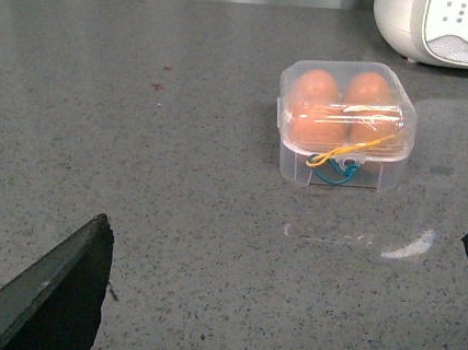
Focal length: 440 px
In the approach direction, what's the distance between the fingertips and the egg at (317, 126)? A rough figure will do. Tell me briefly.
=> The egg at (317, 126): 8 inches.
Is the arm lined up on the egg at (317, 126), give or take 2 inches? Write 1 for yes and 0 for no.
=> 0
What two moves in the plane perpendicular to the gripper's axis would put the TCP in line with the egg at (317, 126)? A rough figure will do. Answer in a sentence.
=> Move the gripper 2 inches to the right and 3 inches down.
